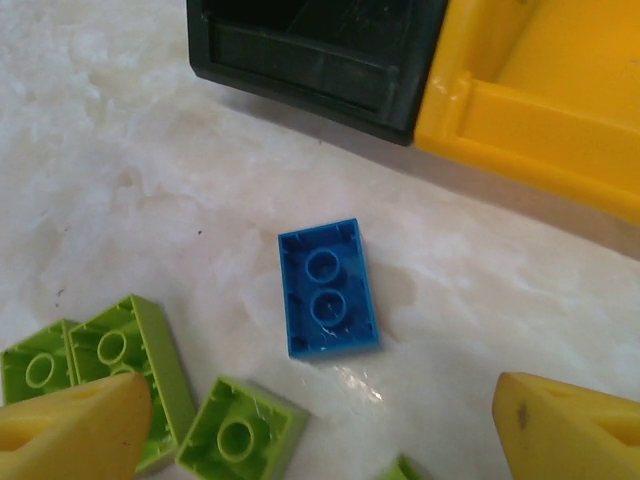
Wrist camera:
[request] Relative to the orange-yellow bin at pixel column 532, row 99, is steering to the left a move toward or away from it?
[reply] Away from.
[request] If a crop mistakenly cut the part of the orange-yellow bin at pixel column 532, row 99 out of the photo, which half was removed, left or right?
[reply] Right.
